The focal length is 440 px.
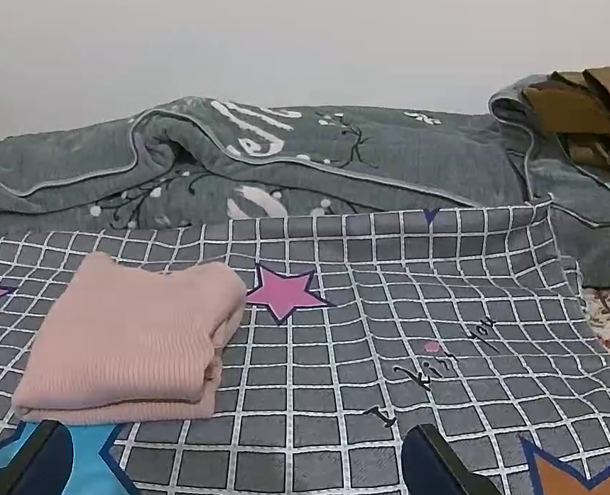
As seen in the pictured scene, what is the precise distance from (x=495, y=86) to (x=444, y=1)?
0.234m

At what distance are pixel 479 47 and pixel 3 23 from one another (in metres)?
1.252

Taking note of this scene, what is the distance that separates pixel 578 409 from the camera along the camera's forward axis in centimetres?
33.8

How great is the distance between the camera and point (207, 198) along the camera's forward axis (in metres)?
0.671

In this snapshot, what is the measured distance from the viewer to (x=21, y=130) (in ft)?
3.432

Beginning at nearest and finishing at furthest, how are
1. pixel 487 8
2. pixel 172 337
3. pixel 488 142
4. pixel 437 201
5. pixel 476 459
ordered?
pixel 476 459, pixel 172 337, pixel 437 201, pixel 488 142, pixel 487 8

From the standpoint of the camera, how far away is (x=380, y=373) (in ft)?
1.306

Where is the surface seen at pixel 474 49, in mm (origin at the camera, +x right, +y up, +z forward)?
(417, 481, 925)

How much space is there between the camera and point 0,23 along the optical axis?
905mm

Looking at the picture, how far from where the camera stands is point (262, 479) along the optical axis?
28.6 centimetres

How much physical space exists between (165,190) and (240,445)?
1.550 ft

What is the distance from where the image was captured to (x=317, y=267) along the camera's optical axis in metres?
0.622

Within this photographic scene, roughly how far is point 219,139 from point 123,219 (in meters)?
0.206

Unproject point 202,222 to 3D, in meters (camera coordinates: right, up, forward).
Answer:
(-0.159, 0.041, 0.673)

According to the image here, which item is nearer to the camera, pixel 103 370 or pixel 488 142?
pixel 103 370

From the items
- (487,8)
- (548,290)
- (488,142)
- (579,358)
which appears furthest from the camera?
(487,8)

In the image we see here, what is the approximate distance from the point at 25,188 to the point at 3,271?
0.575 feet

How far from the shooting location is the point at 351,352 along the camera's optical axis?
0.440 m

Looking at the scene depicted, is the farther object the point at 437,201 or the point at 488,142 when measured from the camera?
the point at 488,142

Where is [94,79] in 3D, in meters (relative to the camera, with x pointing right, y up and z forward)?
(-0.525, 0.459, 0.993)

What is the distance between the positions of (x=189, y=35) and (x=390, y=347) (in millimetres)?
878

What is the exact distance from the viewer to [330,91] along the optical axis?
98.9cm

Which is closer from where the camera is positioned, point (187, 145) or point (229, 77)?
point (187, 145)
